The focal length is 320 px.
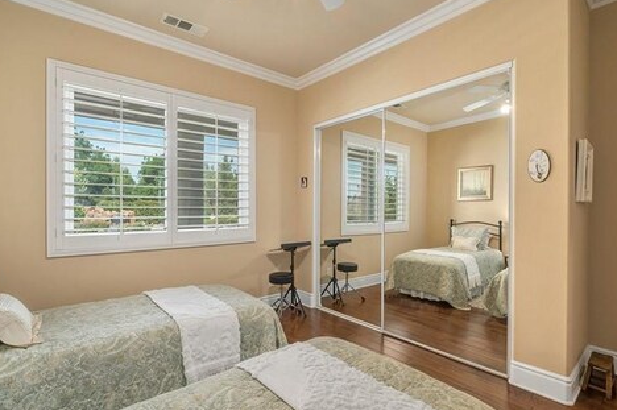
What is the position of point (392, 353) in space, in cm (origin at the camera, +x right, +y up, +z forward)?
(77, -135, 285)

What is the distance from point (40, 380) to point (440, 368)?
8.54 feet

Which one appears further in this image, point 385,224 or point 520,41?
point 385,224

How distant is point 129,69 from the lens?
3219mm

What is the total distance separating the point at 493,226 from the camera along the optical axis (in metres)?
2.60

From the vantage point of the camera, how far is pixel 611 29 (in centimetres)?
244

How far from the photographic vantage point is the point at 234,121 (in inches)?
153

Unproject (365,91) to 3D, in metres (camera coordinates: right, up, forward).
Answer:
(0.64, 1.23, 3.50)

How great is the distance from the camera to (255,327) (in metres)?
2.40

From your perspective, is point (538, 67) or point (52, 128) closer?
point (538, 67)

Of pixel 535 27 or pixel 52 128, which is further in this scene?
pixel 52 128

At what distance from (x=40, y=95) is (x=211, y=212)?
1742 mm

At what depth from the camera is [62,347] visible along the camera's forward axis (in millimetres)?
1836

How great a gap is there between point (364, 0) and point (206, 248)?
2.87m

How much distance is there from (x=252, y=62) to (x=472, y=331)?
146 inches

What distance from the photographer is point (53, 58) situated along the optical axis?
286 cm

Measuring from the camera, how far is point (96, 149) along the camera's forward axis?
2.99m

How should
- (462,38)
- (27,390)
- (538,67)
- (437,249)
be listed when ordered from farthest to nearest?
(437,249) > (462,38) > (538,67) > (27,390)

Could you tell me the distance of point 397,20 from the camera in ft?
9.67

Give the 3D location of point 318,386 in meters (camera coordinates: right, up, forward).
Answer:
(0.04, -0.72, 1.25)

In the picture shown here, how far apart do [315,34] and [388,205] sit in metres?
1.89

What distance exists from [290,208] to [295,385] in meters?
3.17

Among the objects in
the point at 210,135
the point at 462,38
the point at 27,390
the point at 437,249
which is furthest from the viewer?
the point at 210,135
